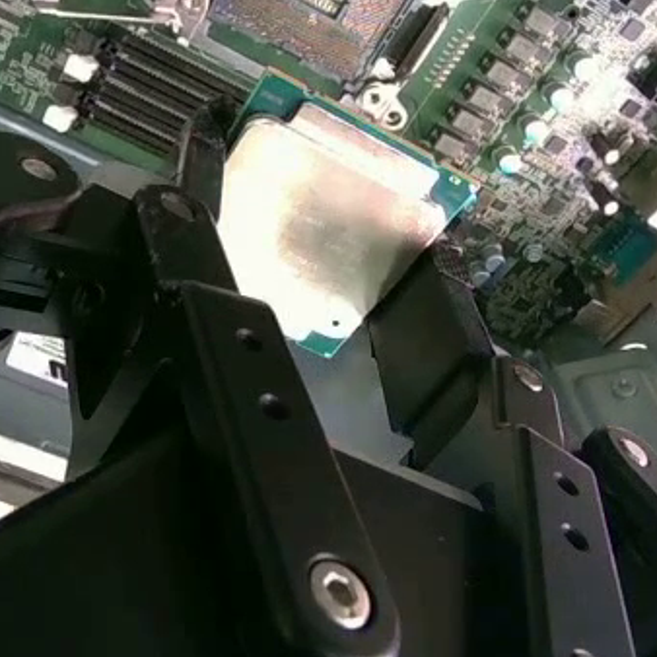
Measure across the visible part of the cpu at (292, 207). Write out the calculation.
True size ≈ 4.1 cm
Opposite edges: (225, 167), (401, 273)
Size in pixels = √((401 - 225)² + (273 - 167)²) = 205 px
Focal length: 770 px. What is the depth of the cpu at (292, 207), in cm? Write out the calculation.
Distance = focal length × true size / size in pixels = 770 × 4.1 / 205 = 15.4 cm
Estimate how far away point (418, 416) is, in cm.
13.0
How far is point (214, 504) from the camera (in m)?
0.073
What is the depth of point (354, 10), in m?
0.255
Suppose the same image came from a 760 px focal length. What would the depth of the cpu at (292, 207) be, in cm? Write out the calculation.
Distance = focal length × true size / size in pixels = 760 × 4.1 / 205 = 15.2 cm
